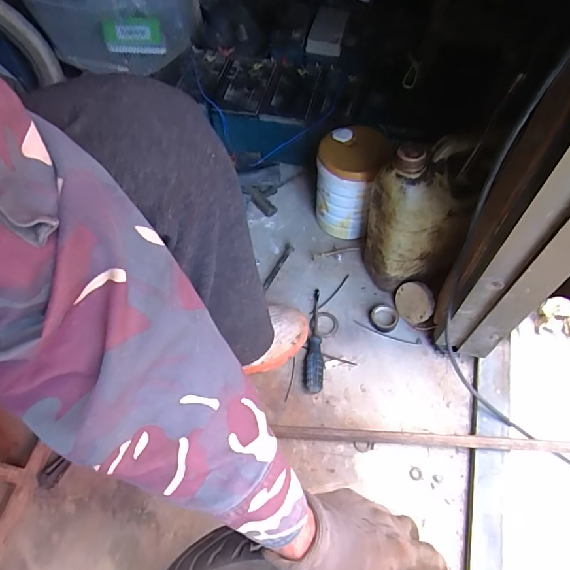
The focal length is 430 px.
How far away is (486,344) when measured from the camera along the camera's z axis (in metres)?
0.636

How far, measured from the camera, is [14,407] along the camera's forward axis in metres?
0.300

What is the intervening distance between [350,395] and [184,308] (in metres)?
0.454

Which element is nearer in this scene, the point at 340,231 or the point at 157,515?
the point at 157,515

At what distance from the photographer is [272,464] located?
1.080ft

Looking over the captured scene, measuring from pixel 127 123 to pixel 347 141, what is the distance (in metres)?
0.524

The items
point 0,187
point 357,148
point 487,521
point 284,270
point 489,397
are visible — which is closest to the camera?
point 0,187

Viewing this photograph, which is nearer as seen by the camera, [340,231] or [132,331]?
[132,331]

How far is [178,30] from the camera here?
2.591ft

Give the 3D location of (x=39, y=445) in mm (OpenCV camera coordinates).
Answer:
(-375, 245, 658)

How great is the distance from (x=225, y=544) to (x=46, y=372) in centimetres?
25.1

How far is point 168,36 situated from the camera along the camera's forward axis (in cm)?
79.4

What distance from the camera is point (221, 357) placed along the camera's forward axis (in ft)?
1.026

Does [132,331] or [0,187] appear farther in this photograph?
[132,331]

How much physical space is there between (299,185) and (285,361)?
40.4cm

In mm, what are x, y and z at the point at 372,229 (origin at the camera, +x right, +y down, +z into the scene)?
(142, -91, 702)

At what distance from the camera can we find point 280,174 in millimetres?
903

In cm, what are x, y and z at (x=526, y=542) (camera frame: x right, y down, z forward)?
(31.8, 34.0, 56.7)

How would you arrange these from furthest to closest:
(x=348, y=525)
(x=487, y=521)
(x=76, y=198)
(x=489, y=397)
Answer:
(x=489, y=397)
(x=487, y=521)
(x=348, y=525)
(x=76, y=198)

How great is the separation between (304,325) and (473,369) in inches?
11.09

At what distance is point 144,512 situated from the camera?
2.015ft

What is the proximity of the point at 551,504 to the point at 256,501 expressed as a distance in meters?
0.489

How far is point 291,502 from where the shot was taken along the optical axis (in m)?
0.333
